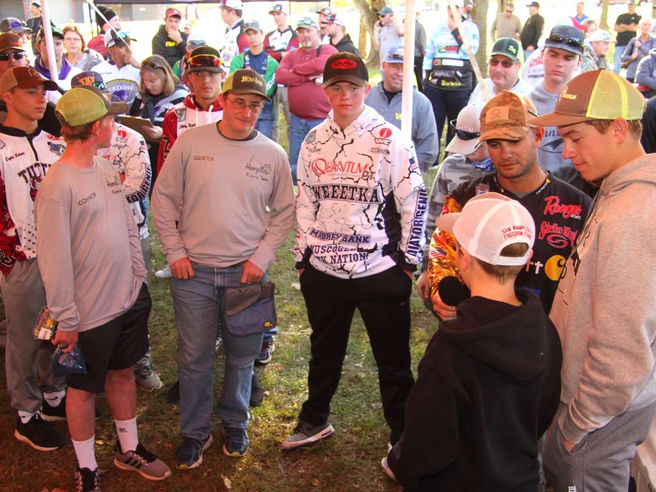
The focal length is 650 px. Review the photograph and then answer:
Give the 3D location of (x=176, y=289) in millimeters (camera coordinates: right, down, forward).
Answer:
(-892, 255, 3819)

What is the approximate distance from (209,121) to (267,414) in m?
2.13

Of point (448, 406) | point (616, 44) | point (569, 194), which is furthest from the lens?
point (616, 44)

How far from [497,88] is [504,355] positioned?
4.43m

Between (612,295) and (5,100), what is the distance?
342 centimetres

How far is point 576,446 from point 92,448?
2540 mm

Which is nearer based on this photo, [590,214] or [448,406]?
[448,406]

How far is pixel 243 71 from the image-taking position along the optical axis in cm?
368

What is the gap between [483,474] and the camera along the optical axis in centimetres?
216

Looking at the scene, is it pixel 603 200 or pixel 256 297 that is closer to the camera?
pixel 603 200

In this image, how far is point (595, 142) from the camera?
2.40 metres

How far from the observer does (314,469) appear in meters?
3.93

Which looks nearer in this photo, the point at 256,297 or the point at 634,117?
the point at 634,117

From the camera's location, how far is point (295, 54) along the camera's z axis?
341 inches

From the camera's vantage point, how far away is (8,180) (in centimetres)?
367

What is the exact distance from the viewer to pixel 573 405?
2.39 metres

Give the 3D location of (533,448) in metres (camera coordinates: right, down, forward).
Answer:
(0.72, 0.71, 2.27)

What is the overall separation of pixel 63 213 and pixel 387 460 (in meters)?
2.21

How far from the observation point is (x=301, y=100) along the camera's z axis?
27.5 feet

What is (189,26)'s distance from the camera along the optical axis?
44.9 feet

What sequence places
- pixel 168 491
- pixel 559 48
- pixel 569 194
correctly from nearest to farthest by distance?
pixel 569 194, pixel 168 491, pixel 559 48

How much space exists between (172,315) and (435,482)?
4139 millimetres

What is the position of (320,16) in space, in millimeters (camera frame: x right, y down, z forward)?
(-135, -3956, 11169)
